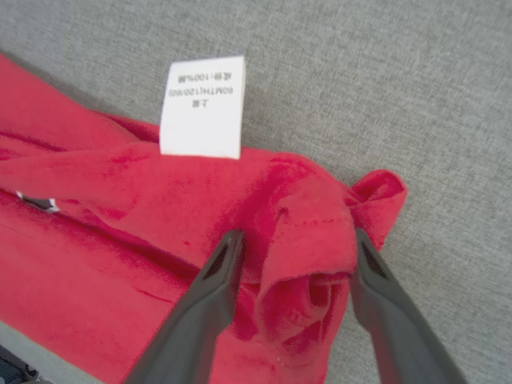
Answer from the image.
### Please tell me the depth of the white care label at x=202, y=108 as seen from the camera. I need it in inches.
It's roughly 3.9 inches from the lens.

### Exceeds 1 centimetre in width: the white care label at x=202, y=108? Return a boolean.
True

